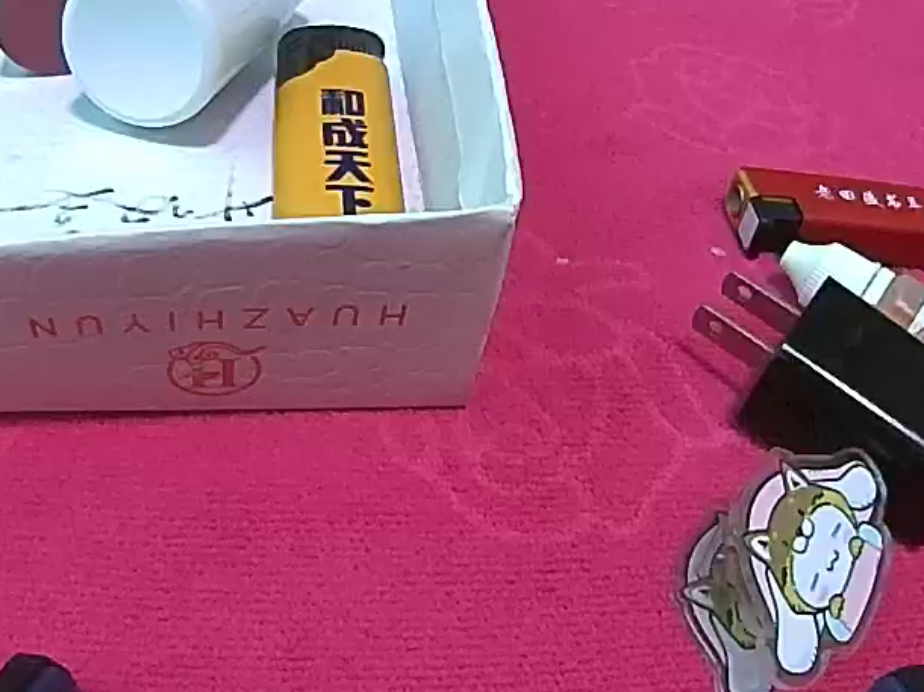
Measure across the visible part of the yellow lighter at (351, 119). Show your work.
True span ≈ 2.4 cm
Opposite edges: (273, 123), (394, 118)
Apparent span = √((394 − 273)² + (123 − 118)²) = 121 px
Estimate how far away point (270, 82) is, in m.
0.194
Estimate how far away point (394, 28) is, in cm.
22.1
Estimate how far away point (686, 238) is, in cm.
19.1
